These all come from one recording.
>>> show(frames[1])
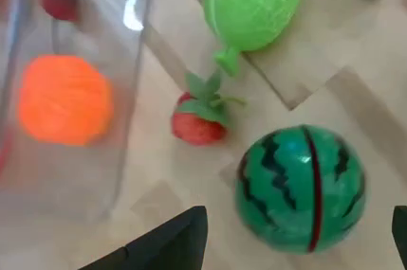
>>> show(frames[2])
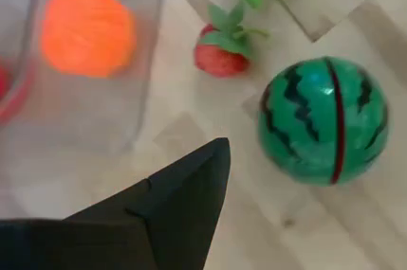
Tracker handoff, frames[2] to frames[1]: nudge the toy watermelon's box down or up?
down
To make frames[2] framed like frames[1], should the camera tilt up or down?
up
